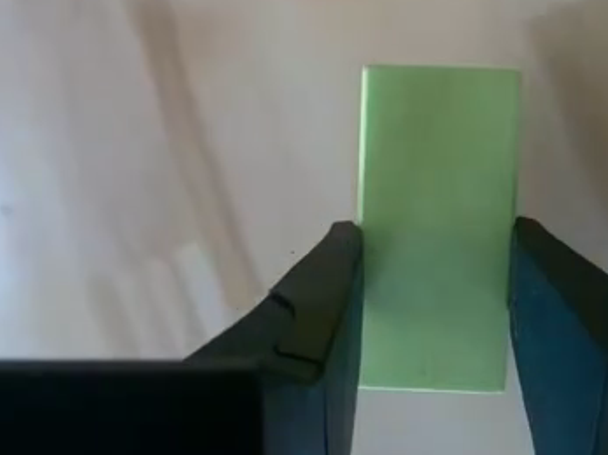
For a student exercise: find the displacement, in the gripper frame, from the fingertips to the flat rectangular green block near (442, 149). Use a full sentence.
The end effector reaches the flat rectangular green block near (442, 149) with its fingertips after moving 1 millimeter right, 21 millimeters up and 1 millimeter back.
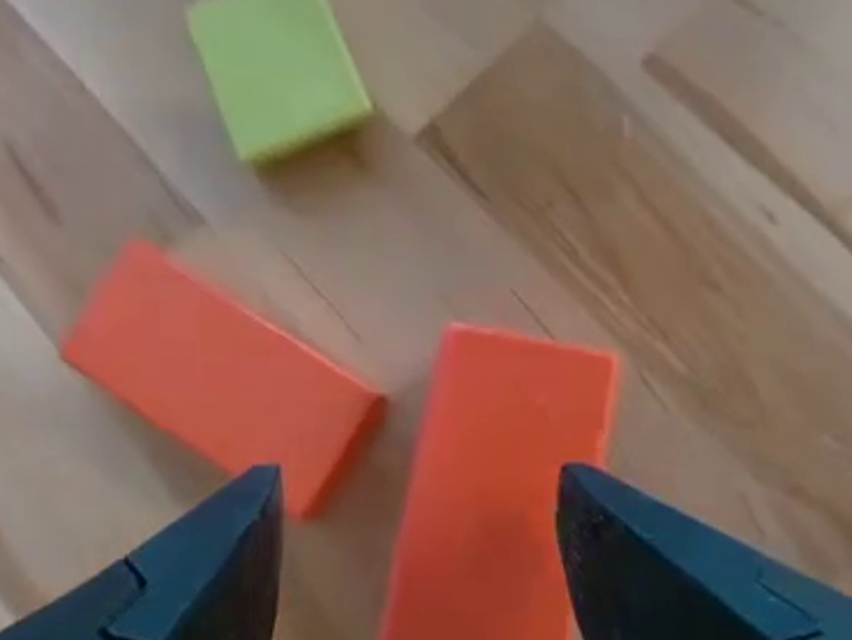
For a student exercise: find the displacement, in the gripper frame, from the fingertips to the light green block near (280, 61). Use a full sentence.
The end effector reaches the light green block near (280, 61) with its fingertips after moving 26 millimeters left, 61 millimeters up and 65 millimeters forward.
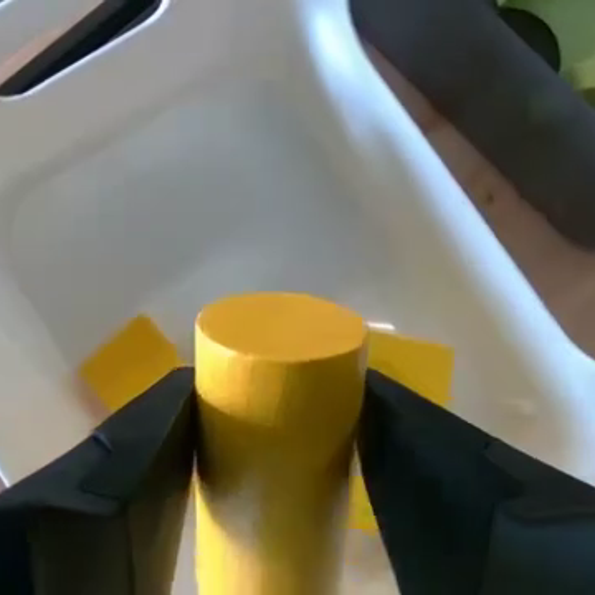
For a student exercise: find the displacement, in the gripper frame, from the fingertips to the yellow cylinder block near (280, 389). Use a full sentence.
The end effector reaches the yellow cylinder block near (280, 389) with its fingertips after moving 3 millimeters left, 15 millimeters up and 25 millimeters back.
